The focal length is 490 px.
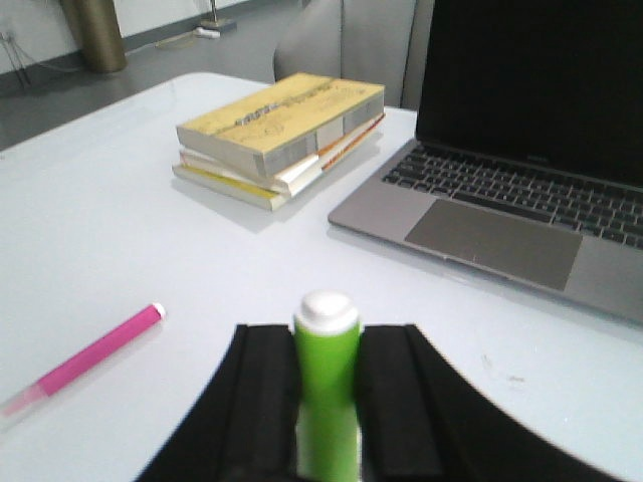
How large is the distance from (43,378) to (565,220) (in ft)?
1.477

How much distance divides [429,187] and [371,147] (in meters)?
0.129

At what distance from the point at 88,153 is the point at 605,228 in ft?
1.966

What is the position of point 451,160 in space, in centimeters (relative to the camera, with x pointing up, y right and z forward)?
(8.0, 15.4, 57.1)

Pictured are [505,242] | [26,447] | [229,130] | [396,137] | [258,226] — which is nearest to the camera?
[26,447]

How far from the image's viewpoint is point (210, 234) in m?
0.490

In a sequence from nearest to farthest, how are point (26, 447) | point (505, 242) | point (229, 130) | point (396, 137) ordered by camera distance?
point (26, 447), point (505, 242), point (229, 130), point (396, 137)

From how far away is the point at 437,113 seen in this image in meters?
0.592

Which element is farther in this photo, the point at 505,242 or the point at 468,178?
the point at 468,178

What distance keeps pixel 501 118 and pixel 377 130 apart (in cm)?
16.8

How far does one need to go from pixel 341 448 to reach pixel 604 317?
33.5 cm

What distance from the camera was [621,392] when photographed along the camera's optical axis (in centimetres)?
32.8

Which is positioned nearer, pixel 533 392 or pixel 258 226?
pixel 533 392

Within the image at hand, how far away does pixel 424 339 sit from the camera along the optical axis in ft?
0.352

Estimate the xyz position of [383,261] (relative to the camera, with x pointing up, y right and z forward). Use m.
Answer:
(-0.029, 0.059, 0.444)

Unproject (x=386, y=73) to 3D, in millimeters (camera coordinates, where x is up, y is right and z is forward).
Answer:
(311, 136, 991)

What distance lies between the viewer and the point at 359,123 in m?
0.584

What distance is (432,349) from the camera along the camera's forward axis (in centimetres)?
10.3

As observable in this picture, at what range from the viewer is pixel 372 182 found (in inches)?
21.17

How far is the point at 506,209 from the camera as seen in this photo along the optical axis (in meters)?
0.485

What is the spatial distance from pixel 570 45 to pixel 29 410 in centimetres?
55.8

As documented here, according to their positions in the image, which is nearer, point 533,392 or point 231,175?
point 533,392

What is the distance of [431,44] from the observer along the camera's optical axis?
56.4 cm
